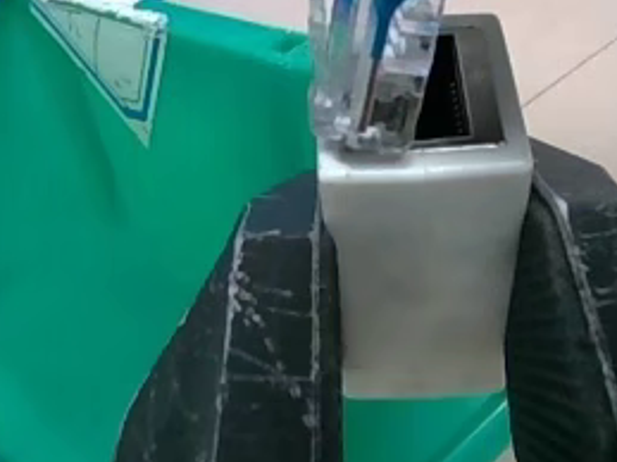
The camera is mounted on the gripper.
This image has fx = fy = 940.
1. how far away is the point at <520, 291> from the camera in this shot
I'd say 0.079 m.
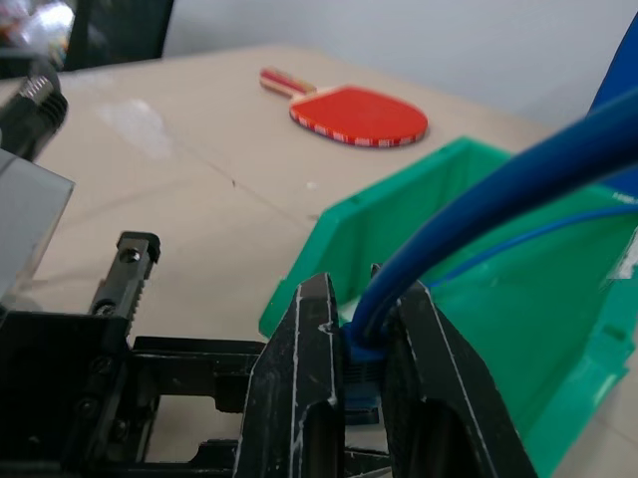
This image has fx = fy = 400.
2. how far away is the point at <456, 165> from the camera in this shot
I'd say 0.236 m.
